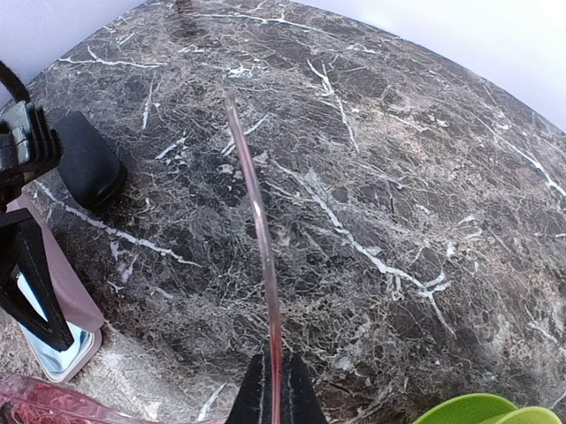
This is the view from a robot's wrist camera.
**quick q: pixel (329, 29) farther from cam than pixel (169, 187)?**
yes

**Judging from the image, how far is pixel (242, 166) from pixel (169, 187)? Roughly is fine.**
The segment joining pixel (242, 166) and pixel (169, 187) has a length of 74 mm.

**Please tell me the depth of pixel (356, 240) as seen from the camera. Roughly is fine.**
Pixel (356, 240) has a depth from the camera of 250 mm.

